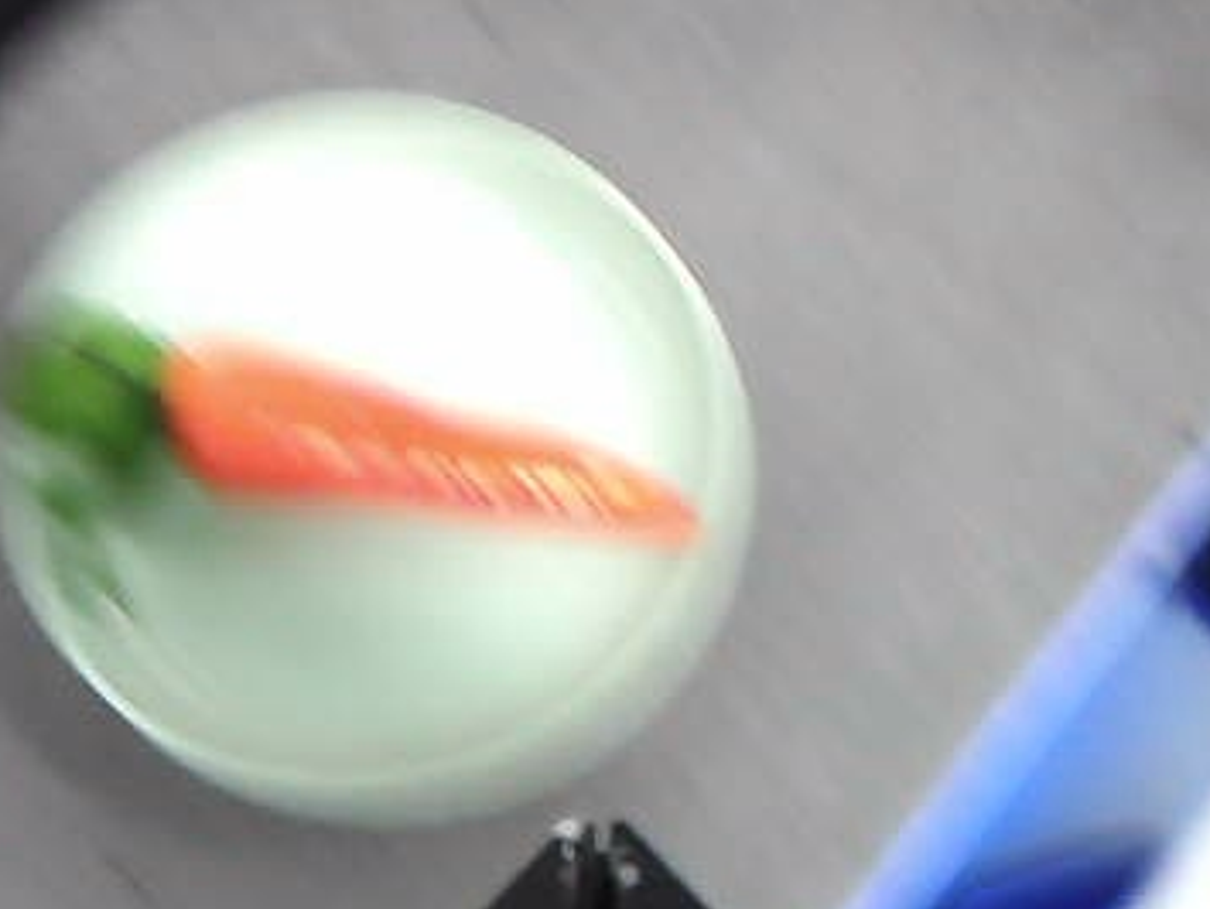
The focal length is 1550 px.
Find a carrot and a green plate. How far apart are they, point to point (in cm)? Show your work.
Carrot: at (264, 422), depth ≈ 41.6 cm
Green plate: at (353, 664), depth ≈ 42.3 cm
Gap across the image ≈ 6.9 cm
Depth gap = 42.3 - 41.6 = 0.7 cm
Distance = sqrt(gap across the image^2 + depth gap^2) = sqrt(6.9^2 + 0.7^2) = 6.9 cm
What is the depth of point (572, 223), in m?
0.461
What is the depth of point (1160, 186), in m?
0.470
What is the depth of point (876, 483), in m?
0.440
